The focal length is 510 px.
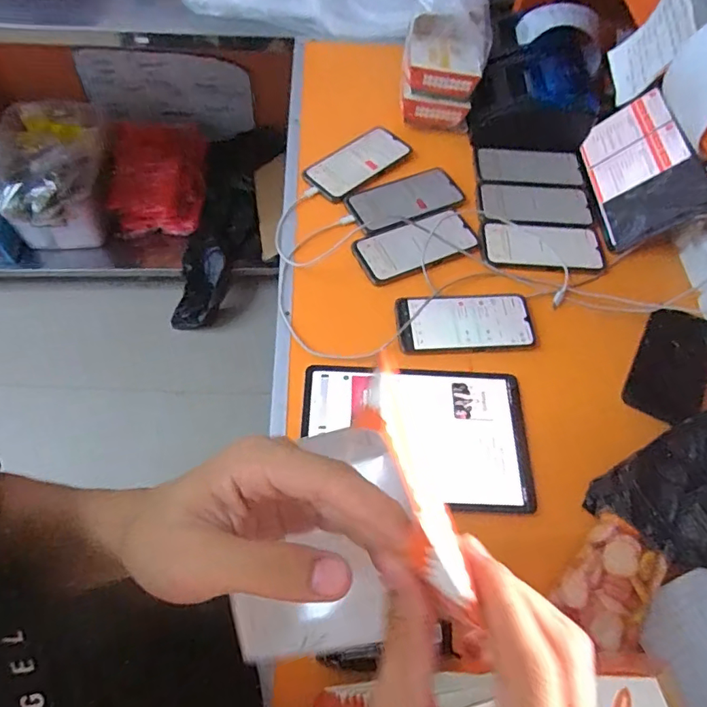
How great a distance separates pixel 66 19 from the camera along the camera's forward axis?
0.927 meters

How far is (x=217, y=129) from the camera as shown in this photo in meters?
1.927

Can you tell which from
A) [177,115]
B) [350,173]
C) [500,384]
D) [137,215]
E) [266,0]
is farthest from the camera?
[177,115]

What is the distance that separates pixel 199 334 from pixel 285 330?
3.410ft

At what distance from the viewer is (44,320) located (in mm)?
1624

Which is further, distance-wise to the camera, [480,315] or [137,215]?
[137,215]

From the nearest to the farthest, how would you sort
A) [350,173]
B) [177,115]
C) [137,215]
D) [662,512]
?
[662,512] → [350,173] → [137,215] → [177,115]

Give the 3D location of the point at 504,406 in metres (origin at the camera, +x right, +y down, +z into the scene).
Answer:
(0.176, 0.061, 0.591)

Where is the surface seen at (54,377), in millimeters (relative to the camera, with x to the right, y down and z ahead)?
(-937, 76, 1588)

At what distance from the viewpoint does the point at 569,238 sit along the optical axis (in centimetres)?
71.6

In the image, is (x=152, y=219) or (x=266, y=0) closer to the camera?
(x=266, y=0)

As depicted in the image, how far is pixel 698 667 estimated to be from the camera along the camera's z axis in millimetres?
450

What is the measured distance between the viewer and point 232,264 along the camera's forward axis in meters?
1.628

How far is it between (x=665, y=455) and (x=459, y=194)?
436 millimetres

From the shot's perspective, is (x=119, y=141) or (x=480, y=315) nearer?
(x=480, y=315)

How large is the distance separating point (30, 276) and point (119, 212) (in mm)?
333

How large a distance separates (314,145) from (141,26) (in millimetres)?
386

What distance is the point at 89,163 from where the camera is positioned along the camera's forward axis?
1477 millimetres

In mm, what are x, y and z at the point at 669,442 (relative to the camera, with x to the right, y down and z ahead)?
(330, 93, 529)

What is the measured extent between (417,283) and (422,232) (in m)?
0.083

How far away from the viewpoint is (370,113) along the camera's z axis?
42.00 inches

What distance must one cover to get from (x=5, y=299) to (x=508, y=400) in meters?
1.665

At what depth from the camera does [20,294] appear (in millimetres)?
1621
